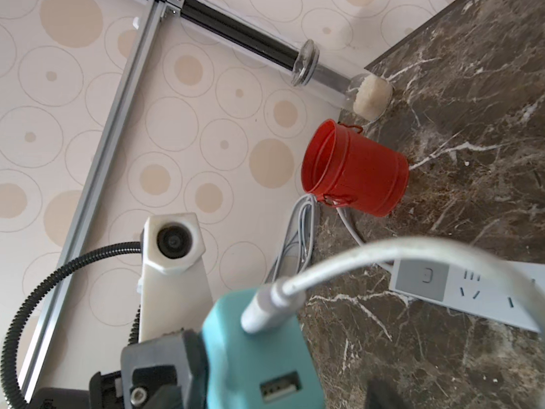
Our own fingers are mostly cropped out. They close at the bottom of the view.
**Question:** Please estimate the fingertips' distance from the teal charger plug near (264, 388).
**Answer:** 5 millimetres.

